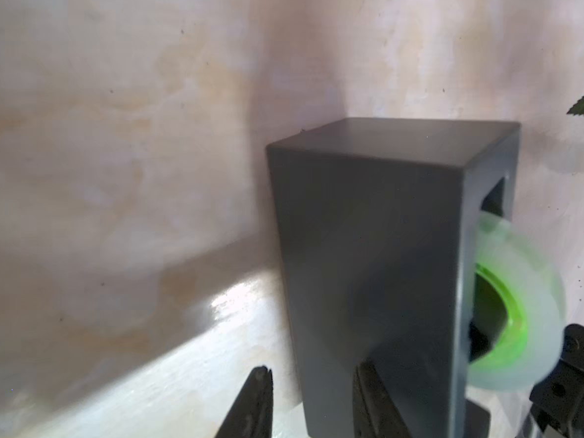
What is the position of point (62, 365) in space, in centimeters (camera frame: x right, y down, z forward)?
(-5.8, 3.5, 9.0)

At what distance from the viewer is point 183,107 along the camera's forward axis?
0.088 metres

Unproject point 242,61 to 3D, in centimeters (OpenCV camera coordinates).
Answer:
(-1.4, -4.2, 9.3)

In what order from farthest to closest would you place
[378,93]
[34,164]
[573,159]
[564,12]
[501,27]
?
[573,159]
[564,12]
[501,27]
[378,93]
[34,164]

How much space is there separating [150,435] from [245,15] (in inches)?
4.79

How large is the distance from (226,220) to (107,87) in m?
0.045

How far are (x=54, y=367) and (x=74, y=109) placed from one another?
0.061m

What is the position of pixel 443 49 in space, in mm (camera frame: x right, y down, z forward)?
(68, -71, 141)

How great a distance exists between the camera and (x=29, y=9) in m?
0.067

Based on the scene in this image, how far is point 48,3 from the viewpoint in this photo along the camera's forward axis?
6.8 centimetres

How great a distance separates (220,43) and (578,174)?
1.158 ft

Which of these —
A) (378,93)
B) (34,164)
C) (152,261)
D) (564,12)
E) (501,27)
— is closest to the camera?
(34,164)

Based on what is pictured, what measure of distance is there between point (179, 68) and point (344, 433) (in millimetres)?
127

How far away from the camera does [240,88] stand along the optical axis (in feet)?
0.310

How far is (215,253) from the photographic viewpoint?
0.106 m

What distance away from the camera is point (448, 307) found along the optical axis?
7.4cm

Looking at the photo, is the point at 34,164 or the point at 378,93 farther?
the point at 378,93

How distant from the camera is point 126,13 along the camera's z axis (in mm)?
76

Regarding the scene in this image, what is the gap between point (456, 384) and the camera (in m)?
0.082

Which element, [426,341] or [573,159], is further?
[573,159]

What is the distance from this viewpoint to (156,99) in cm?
8.4

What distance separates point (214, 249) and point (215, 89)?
4.5 cm

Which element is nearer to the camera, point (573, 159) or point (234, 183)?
point (234, 183)
